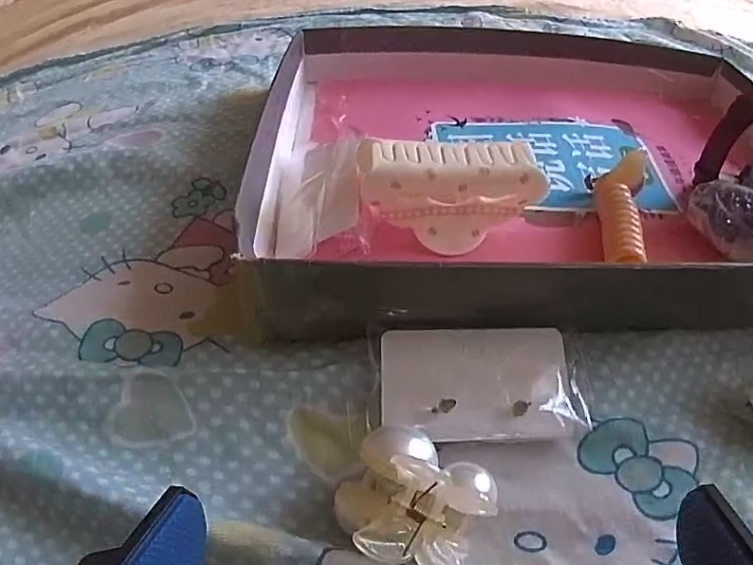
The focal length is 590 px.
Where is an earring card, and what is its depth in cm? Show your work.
Pixel: (476, 384)
Endpoints: (381, 387), (567, 385)
Apparent span = √((567 - 381)² + (387 - 385)²) = 186 px
Real span ≈ 6.4 cm
Depth = focal length × real span / apparent span = 590 × 6.4 / 186 = 20.3 cm
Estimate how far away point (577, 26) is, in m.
0.46
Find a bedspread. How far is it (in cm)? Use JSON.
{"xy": [58, 394], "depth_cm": 17.9}
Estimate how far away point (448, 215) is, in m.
0.24
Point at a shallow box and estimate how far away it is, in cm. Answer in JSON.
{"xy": [560, 297], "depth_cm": 20.1}
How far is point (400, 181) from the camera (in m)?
0.22
